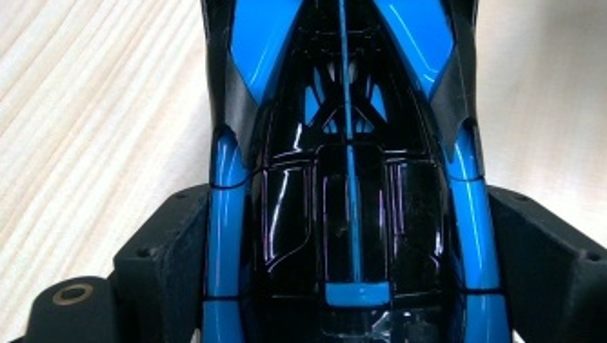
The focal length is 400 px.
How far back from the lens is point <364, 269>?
7.5 cm

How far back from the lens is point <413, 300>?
7.4 cm

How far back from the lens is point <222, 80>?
8.4 cm

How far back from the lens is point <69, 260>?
13.6 cm

